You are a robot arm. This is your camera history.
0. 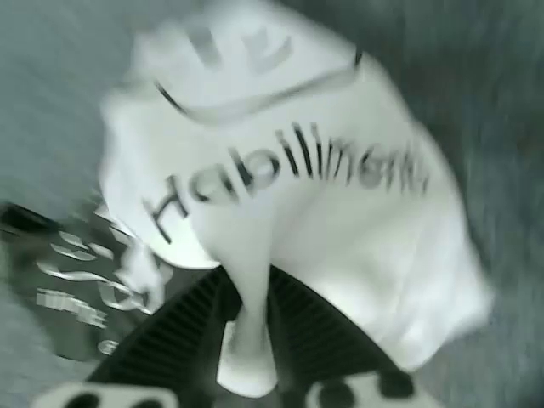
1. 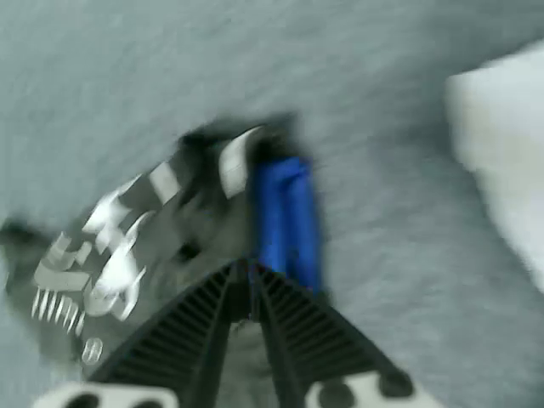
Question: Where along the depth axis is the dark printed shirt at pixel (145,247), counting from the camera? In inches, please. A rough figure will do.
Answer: 9 inches

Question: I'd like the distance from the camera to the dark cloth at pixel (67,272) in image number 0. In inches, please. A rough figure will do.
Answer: 11 inches

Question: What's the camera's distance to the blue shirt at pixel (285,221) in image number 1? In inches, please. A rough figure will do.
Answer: 9 inches

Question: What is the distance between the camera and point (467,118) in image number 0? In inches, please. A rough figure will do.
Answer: 9 inches

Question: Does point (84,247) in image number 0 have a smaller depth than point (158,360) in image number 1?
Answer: No

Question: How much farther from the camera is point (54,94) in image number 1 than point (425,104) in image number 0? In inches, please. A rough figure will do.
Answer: 4 inches

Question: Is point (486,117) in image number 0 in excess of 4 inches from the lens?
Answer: Yes

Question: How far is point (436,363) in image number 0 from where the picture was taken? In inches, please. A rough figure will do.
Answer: 10 inches

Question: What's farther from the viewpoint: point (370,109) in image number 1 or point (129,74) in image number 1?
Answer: Point (129,74) in image number 1

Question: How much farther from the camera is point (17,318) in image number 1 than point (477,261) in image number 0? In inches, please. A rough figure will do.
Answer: 4 inches

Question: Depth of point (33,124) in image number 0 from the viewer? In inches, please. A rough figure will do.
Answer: 12 inches

